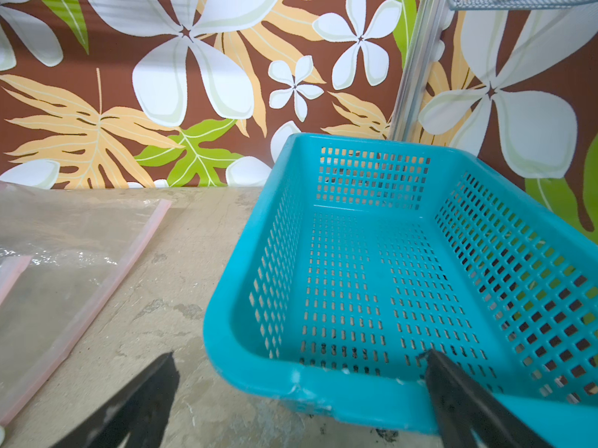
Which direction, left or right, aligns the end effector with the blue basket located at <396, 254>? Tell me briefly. Right, as far as I can tell.
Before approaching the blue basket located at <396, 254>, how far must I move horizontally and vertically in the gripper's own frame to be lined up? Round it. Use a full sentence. Move the gripper 12 centimetres to the right and 9 centimetres down.
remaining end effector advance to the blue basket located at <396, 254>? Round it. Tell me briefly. Estimated 21 centimetres.
